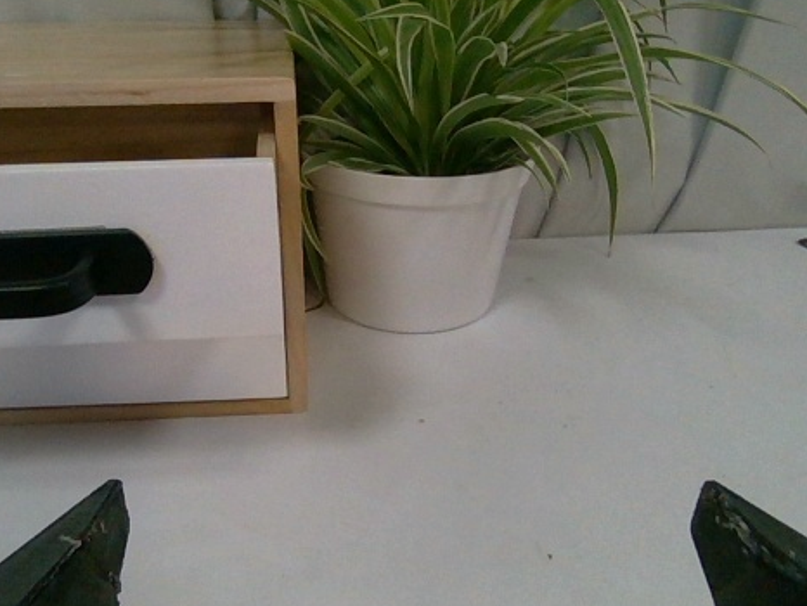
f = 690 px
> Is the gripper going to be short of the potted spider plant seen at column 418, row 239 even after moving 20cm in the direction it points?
yes
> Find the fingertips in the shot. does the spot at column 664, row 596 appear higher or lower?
lower
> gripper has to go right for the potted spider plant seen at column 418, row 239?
yes
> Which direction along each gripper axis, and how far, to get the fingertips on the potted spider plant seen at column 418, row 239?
4.6cm right, 11.4cm down, 39.0cm forward
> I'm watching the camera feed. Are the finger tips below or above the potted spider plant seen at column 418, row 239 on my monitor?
below
